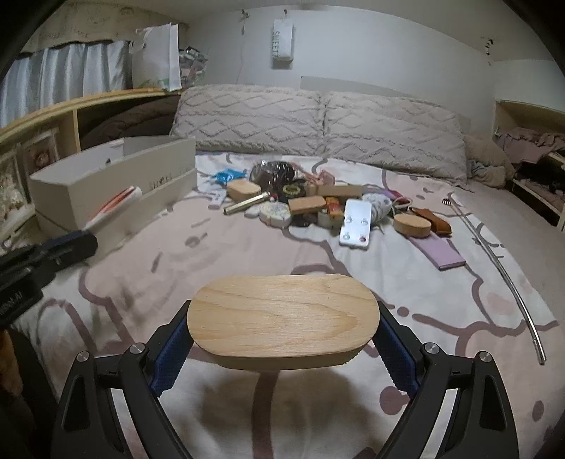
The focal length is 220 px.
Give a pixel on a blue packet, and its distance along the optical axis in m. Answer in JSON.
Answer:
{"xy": [226, 176], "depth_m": 0.447}

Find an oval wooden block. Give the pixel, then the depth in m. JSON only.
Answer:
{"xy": [283, 316], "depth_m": 0.092}

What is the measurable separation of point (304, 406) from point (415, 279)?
18.6 cm

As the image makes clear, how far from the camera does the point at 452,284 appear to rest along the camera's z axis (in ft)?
0.68

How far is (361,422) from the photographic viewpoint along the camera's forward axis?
9.6 cm

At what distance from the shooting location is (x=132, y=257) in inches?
9.03

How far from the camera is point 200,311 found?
9.3 centimetres

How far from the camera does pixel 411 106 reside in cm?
69.8

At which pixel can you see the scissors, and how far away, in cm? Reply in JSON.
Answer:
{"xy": [113, 208], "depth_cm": 12.8}

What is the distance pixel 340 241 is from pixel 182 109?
3.037ft

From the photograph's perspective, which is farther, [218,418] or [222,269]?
[222,269]

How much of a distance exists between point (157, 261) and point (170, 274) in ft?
0.11

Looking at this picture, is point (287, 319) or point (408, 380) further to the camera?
point (287, 319)

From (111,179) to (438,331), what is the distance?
418mm

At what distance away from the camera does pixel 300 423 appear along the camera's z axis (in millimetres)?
98

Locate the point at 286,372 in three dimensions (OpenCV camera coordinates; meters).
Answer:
(0.002, 0.088, 0.131)

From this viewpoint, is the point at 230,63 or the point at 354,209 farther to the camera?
the point at 230,63

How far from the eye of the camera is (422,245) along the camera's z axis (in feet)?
0.90

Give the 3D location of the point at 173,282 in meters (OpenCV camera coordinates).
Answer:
(-0.113, 0.040, 0.203)

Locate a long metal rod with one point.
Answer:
(509, 279)

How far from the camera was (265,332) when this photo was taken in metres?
0.09

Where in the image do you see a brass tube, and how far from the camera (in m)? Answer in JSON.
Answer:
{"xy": [247, 204], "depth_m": 0.353}

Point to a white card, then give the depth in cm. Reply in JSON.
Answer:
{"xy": [357, 224], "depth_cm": 28.4}
